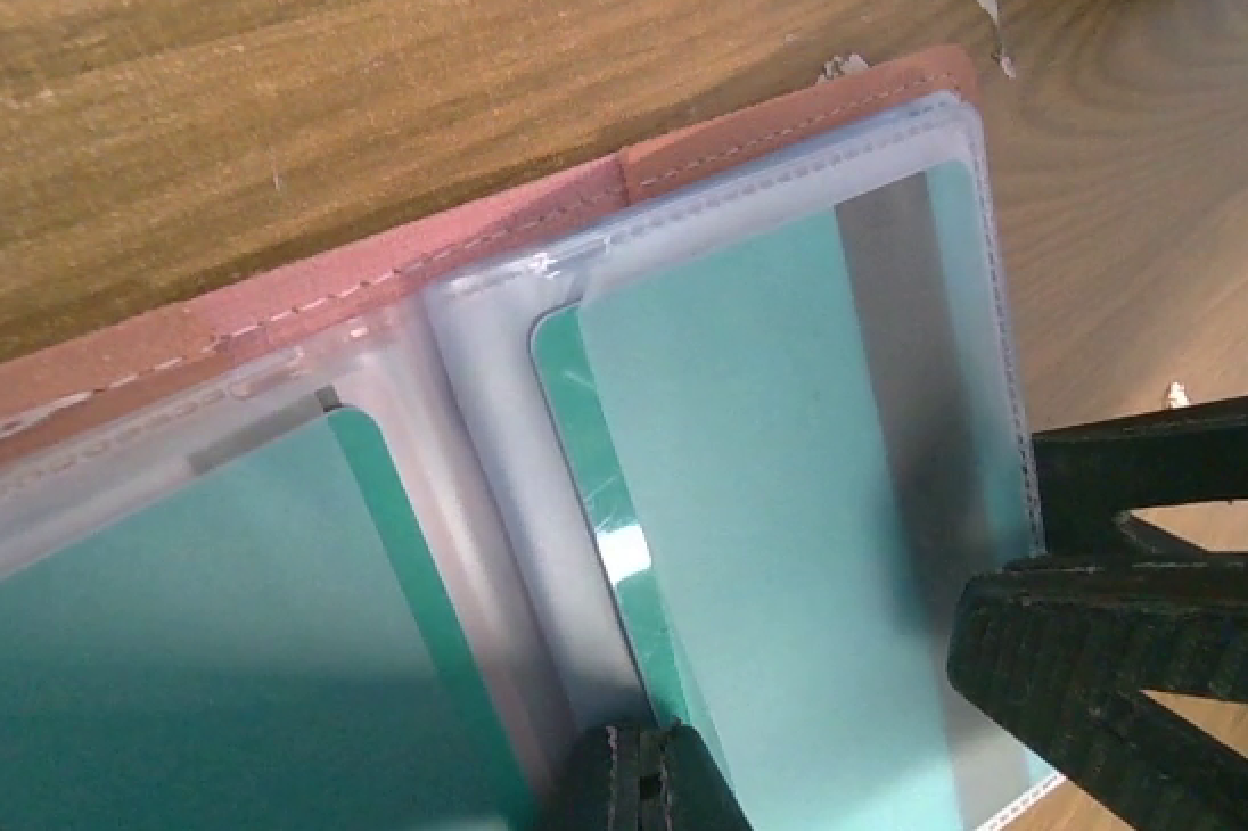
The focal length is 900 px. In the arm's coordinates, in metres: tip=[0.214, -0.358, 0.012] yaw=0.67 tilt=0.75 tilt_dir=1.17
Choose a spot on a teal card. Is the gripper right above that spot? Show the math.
Teal card: pixel (215, 716)
Going straight down, the gripper lands at: (607, 764)
Offset right in the image ≈ -0.041 m
Offset up in the image ≈ 0.019 m
Image right, in the arm's axes = (cos(yaw), sin(yaw)) = (cos(0.67), sin(0.67)) = (0.784, 0.621)
Image up, in the arm's axes = (-sin(yaw), cos(yaw)) = (-0.621, 0.784)
Move = offset right · image right + offset up · image up = -0.041 · (0.784, 0.621) + 0.019 · (-0.621, 0.784) = (-0.044, -0.011) m
Goal = tip + move = (0.214, -0.358) + (-0.044, -0.011) = (0.170, -0.369) m
Distance to move = √((-0.044)² + (-0.011)²) = 0.045 m
Lined up (within 0.02 m)? 0.045 ≥ 0.02, so no
